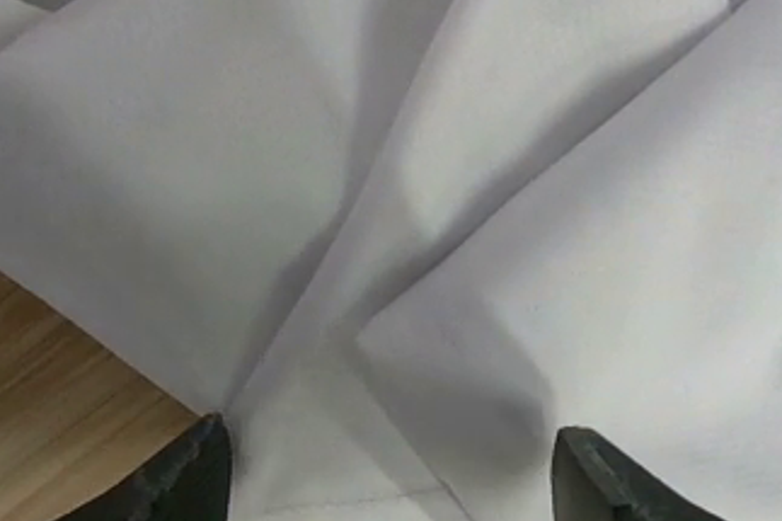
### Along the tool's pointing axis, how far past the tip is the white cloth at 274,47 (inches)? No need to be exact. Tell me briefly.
Around 1 in to go.

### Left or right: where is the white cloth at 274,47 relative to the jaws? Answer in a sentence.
It's left for the white cloth at 274,47.

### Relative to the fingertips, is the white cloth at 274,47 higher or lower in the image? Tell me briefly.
The white cloth at 274,47 is higher in the image.

